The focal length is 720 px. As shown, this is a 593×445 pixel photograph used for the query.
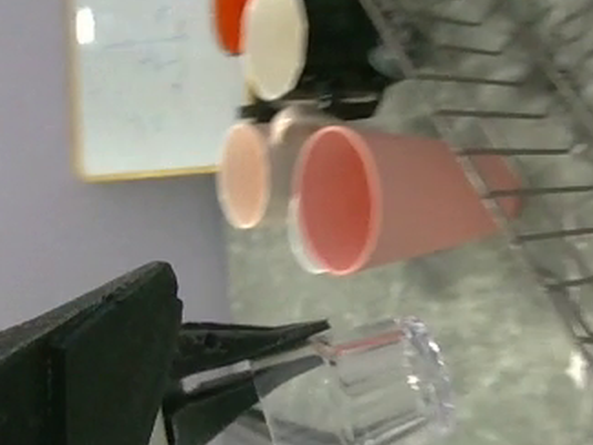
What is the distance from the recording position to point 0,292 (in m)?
0.79

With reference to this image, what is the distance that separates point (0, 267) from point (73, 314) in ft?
2.38

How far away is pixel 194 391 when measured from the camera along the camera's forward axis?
336mm

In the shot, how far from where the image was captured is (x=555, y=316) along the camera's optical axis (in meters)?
0.44

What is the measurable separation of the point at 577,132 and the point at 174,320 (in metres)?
0.34

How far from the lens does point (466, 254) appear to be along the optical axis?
51.3cm

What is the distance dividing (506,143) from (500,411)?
188 mm

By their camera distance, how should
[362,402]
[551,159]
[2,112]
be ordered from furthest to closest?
[2,112], [551,159], [362,402]

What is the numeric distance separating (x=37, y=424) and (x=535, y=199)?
402 millimetres

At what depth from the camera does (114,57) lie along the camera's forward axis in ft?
2.60

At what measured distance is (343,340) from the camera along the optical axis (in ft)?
1.21

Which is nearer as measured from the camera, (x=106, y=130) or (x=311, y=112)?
(x=311, y=112)

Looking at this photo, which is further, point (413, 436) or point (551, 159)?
point (551, 159)

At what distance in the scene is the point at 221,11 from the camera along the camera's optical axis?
644 millimetres

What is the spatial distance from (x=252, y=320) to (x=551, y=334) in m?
0.43

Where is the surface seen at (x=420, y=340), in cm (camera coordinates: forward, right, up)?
(37.3, 6.5, -6.2)

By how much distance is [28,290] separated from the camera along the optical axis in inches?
31.57

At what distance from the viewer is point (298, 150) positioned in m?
0.60

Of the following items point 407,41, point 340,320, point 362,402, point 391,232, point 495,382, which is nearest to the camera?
point 362,402

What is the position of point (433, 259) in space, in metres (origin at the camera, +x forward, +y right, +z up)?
(0.545, 0.106, -0.029)

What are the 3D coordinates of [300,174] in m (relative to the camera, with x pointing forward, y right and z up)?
(0.455, 0.003, 0.030)

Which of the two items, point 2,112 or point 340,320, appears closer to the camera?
point 340,320

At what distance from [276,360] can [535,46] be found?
25.4cm
